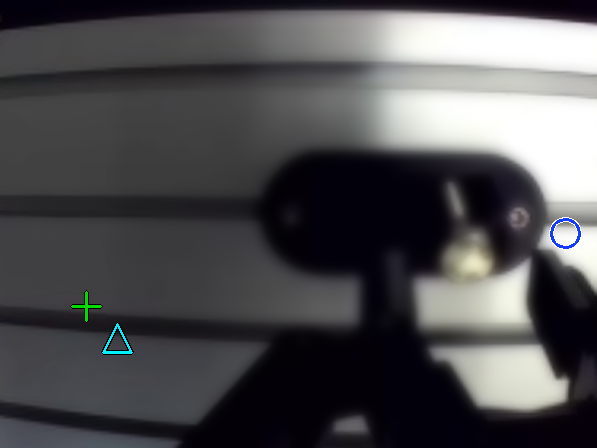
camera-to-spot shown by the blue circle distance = 0.22 meters.
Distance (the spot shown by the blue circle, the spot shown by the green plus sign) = 0.20 meters.
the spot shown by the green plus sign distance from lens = 0.25 meters.
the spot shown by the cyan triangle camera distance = 0.25 meters.
